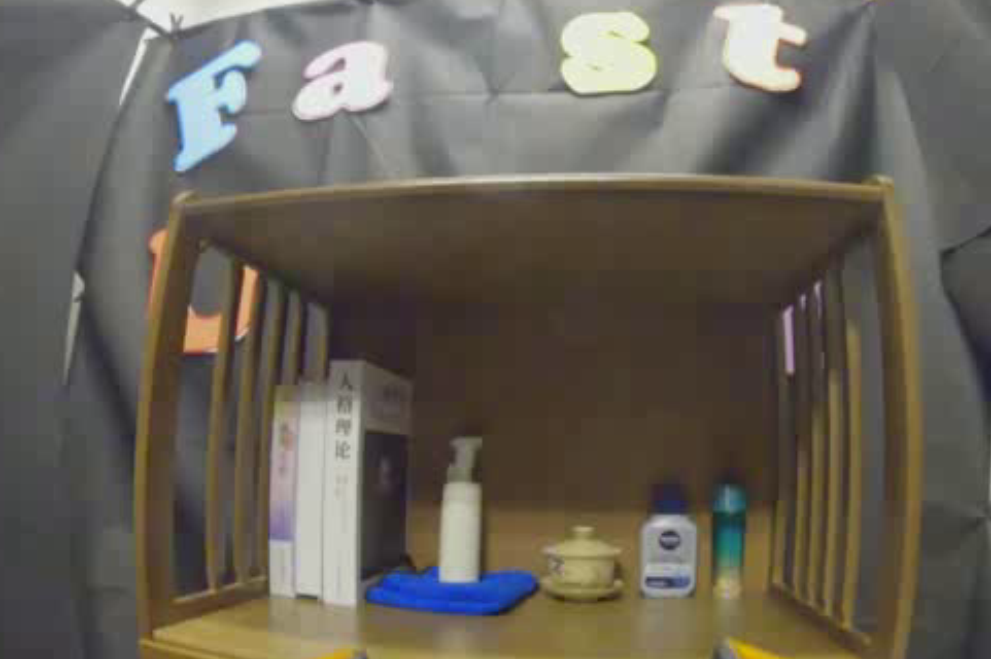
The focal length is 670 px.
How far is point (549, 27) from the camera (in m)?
1.233
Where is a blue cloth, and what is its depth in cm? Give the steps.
Location: (408, 587)
Endpoints: (369, 590), (530, 594)
Size in the image = √((530 − 369)² + (594 − 590)²) = 161 px
Actual size ≈ 15.7 cm
Depth = focal length × actual size ÷ size in the image = 670 × 15.7 ÷ 161 = 65.3 cm
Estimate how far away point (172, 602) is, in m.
0.431
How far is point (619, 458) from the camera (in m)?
0.739
